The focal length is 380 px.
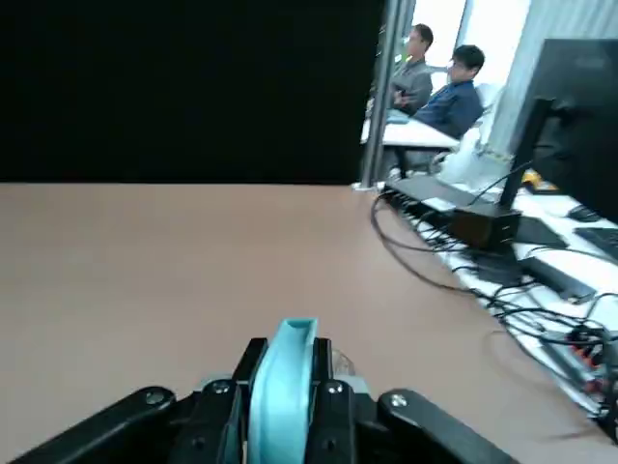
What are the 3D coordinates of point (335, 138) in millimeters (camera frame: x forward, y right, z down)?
(1083, 72, -285)

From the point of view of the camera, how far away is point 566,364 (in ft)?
1.81

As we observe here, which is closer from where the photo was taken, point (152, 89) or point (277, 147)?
point (152, 89)

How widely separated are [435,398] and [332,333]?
0.559 ft

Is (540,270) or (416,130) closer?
(540,270)

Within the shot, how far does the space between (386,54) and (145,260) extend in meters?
0.78

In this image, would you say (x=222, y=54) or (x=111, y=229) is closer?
(x=111, y=229)

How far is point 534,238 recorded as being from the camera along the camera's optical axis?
0.94 metres

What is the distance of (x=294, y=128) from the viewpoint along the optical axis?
3.426 ft

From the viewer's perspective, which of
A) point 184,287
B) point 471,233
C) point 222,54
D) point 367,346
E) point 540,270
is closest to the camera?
point 367,346

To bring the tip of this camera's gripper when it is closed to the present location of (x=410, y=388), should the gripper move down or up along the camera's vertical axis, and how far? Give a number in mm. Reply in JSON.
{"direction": "down", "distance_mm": 150}

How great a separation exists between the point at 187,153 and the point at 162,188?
4.61 inches

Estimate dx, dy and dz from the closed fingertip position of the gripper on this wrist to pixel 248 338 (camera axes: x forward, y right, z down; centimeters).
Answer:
(39.2, -8.2, 9.8)

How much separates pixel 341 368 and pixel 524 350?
11.92 inches

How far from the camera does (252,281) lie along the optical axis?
675 mm

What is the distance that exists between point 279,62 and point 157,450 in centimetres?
98.5

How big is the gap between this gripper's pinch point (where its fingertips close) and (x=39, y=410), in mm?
419

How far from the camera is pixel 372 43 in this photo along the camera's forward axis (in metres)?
0.97

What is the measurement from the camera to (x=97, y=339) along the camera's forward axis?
0.52 meters

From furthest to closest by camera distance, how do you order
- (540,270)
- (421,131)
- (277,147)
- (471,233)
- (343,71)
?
1. (421,131)
2. (277,147)
3. (343,71)
4. (471,233)
5. (540,270)

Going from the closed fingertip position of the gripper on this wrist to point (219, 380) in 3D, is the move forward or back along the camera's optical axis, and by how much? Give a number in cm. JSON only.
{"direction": "back", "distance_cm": 4.3}

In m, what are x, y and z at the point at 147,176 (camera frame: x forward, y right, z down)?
(1.029, -0.451, -0.168)

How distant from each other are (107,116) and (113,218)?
28.6cm

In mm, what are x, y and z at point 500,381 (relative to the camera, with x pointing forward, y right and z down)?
(523, 267, 202)

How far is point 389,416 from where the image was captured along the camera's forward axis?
9.9 centimetres

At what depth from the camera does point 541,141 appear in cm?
98.0

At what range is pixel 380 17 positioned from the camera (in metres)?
0.94
